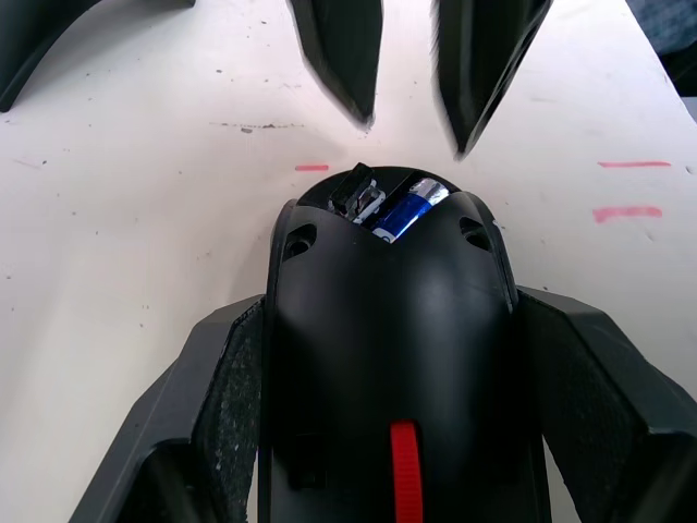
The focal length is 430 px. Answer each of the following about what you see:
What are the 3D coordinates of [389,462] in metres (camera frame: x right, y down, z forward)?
(0.006, 0.034, 0.072)

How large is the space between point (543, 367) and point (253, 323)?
0.056 m

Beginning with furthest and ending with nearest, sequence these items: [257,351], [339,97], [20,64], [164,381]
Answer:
[20,64], [339,97], [257,351], [164,381]

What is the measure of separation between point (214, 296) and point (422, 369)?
67 mm

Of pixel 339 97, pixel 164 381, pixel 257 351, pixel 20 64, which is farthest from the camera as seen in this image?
pixel 20 64

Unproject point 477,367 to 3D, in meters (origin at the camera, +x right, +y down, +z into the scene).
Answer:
(0.024, 0.020, 0.083)

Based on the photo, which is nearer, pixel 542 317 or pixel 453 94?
pixel 542 317

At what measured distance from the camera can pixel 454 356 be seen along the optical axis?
83 mm

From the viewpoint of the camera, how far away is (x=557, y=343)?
0.074 m

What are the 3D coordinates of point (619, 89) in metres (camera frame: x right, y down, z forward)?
(0.106, -0.069, 0.171)

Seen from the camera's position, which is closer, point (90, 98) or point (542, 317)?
point (542, 317)

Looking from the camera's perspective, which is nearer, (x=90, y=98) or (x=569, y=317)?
(x=569, y=317)

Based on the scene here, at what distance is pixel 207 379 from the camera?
0.199ft

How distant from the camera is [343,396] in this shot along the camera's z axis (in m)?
0.079

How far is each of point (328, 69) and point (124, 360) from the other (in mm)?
92

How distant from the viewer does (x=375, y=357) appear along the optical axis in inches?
3.22

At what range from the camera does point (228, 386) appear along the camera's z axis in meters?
0.065

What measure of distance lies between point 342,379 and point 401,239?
3.5cm

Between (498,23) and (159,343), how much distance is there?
11.1 centimetres

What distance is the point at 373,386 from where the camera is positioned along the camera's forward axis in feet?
0.260

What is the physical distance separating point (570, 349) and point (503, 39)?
0.063 meters

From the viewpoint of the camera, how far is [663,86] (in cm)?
17.3

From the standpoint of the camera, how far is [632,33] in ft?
0.636
